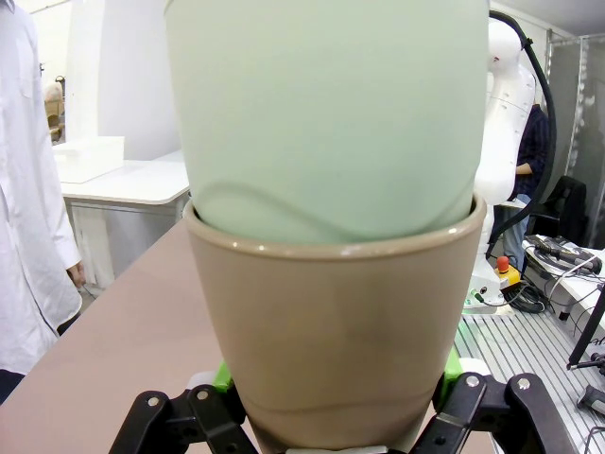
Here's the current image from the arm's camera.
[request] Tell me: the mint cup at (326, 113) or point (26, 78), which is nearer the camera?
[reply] The mint cup at (326, 113), I think.
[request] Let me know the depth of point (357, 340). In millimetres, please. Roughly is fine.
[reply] About 69 millimeters from the camera.
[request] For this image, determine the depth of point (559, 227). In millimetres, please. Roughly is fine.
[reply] It's about 2220 millimeters away.
